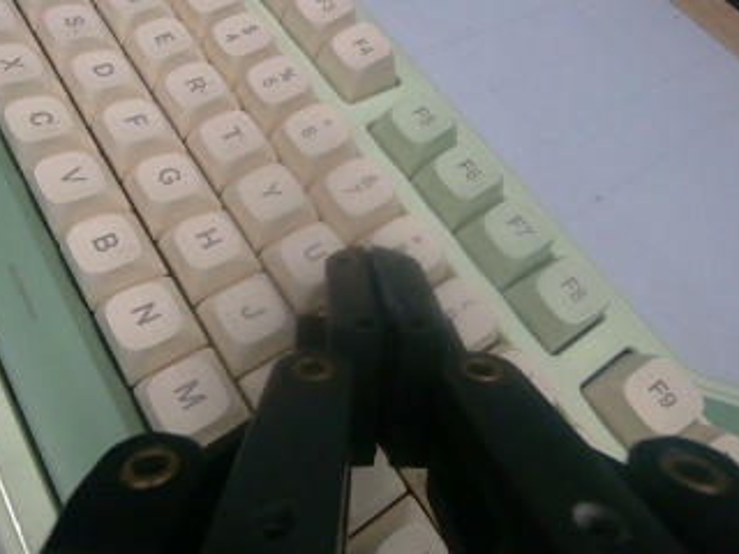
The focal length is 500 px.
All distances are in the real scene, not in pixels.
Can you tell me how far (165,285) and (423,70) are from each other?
0.477 feet

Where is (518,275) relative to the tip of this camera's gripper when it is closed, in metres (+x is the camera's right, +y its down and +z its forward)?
(0.036, -0.007, 0.009)

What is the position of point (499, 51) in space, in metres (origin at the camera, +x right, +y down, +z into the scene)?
(0.056, -0.097, 0.221)

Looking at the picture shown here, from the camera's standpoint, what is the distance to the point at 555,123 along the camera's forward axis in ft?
0.68

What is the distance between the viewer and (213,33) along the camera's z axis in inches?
5.22

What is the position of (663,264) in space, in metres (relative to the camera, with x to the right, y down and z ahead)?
(0.104, -0.005, 0.188)

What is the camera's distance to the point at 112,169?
0.383 ft

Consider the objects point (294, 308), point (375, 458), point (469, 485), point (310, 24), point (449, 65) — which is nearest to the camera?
point (469, 485)

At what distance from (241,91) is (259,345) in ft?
0.23

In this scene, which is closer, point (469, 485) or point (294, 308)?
point (469, 485)

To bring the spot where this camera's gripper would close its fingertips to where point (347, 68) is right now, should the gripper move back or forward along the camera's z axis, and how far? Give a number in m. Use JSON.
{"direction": "forward", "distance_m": 0.025}

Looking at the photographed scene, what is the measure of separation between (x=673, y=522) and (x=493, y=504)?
18mm

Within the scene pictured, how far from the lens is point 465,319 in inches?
4.29

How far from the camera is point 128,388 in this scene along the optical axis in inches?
3.72

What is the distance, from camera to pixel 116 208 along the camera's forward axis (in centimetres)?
10.7

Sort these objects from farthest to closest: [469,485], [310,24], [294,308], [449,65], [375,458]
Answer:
[449,65] → [310,24] → [294,308] → [375,458] → [469,485]

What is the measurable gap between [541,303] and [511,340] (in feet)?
0.04

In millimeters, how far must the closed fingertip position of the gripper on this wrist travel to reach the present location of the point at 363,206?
24

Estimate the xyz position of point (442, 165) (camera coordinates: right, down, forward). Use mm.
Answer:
(18, -28, 128)

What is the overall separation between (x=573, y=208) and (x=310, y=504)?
0.548ft

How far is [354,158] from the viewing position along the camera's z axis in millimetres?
127

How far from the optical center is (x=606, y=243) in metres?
0.18

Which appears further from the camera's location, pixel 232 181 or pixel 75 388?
pixel 232 181

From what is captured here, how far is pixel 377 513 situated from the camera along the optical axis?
8.4cm

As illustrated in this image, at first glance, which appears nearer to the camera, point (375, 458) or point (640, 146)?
point (375, 458)

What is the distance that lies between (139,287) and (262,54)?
74 mm

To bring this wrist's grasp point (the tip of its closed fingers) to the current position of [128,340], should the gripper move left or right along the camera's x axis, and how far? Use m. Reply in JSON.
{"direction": "left", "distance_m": 0.046}
